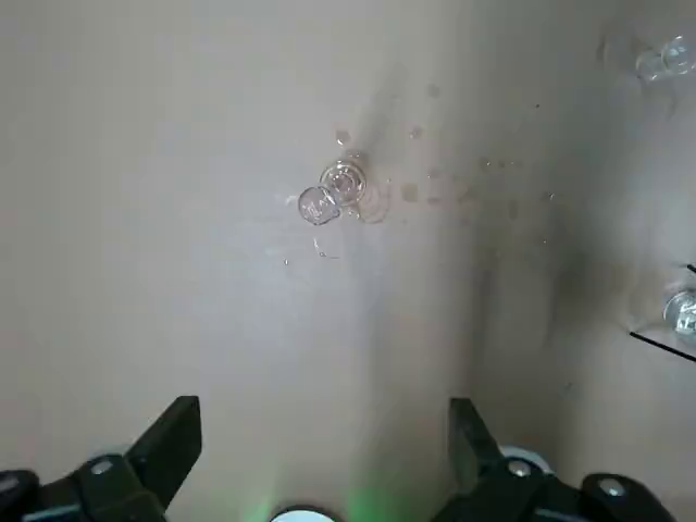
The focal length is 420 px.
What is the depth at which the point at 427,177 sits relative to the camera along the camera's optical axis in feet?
1.80

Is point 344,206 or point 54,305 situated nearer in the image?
point 344,206

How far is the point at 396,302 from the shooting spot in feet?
1.96

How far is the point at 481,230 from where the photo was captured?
56.3 cm

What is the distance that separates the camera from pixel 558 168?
0.54 m

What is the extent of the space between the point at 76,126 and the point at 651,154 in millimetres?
746

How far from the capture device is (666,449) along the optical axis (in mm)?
633

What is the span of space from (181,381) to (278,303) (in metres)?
0.21

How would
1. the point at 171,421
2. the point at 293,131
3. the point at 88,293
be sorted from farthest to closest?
1. the point at 88,293
2. the point at 293,131
3. the point at 171,421

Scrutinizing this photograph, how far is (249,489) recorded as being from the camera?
0.70 metres

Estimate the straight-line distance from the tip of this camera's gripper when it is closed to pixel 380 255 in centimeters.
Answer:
43.1

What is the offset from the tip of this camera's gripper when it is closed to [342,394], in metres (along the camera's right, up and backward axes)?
(-0.004, -0.142, -0.483)

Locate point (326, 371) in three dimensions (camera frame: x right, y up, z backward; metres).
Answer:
(-0.034, -0.156, -0.630)

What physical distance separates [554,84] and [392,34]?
8.14 inches

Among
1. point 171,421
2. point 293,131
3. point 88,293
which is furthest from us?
point 88,293

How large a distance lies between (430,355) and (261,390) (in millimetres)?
261

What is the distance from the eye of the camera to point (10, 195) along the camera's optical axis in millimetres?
586

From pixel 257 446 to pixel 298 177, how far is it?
0.43 metres

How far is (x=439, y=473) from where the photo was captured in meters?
0.67

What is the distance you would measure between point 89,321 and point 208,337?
0.18 metres

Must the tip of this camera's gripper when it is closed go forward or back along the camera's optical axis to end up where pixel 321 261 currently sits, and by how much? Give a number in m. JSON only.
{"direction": "forward", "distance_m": 0.430}

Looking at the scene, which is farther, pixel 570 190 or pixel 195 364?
pixel 195 364

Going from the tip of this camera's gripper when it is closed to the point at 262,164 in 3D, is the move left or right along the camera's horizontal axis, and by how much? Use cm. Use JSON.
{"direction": "left", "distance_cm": 10.7}

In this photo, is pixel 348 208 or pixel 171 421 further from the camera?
pixel 348 208

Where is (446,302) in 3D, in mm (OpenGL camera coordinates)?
(135, -50, -592)

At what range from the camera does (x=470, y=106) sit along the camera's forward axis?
20.58 inches

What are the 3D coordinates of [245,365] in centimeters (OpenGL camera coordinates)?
(-15.8, -14.9, -63.6)
